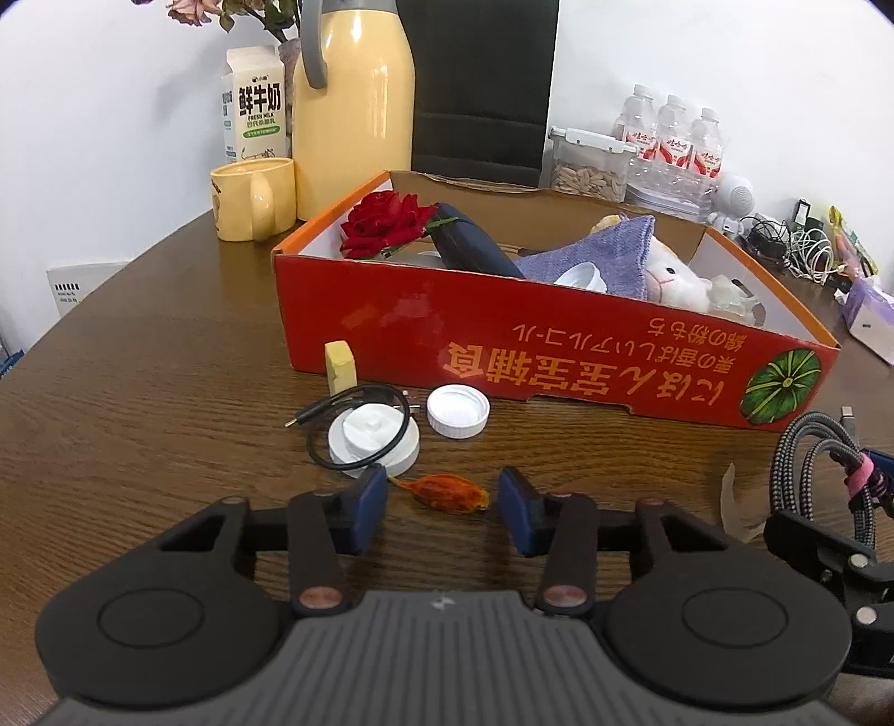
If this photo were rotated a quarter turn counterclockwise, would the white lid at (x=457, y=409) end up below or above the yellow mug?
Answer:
Above.
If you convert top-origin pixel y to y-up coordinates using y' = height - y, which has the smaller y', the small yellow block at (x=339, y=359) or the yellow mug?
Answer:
The small yellow block.
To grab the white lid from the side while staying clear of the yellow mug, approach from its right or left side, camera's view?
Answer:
Right.
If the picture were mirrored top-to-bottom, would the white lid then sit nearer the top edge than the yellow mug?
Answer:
Yes.
